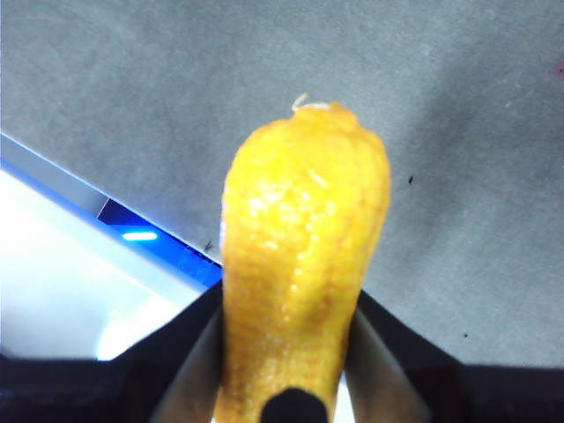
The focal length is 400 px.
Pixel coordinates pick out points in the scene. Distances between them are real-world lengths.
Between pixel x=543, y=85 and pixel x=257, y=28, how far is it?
Around 8.5 inches, point to point.
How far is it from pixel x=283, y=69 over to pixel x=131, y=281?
It comes to 8.2 inches.
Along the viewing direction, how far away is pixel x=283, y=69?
About 12.0 inches from the camera.
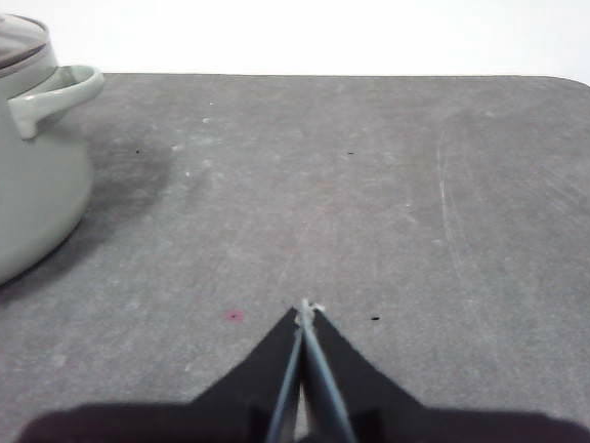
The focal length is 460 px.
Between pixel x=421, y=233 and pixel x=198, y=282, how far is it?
Around 7.0 inches, point to point.
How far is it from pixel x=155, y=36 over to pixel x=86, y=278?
It comes to 19.3 inches.
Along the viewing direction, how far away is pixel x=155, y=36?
About 27.4 inches from the camera.
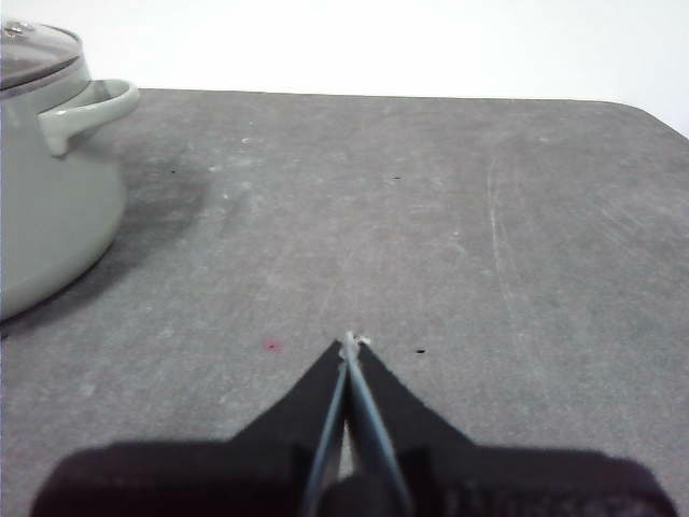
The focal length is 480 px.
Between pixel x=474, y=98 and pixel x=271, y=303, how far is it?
Around 21.3 inches, point to point.
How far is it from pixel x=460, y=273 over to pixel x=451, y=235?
It comes to 2.1 inches.
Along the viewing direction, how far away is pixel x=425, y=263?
About 14.5 inches from the camera.
